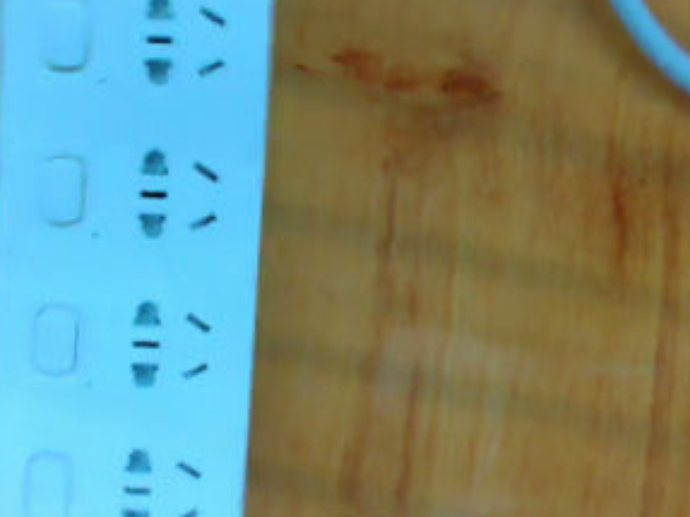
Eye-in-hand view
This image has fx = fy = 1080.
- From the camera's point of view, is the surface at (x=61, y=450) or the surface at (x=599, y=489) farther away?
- The surface at (x=599, y=489).
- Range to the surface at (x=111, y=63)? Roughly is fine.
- 290 millimetres.
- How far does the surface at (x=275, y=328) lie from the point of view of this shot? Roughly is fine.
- 335 millimetres.
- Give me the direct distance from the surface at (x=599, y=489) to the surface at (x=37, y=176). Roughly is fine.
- 201 millimetres.
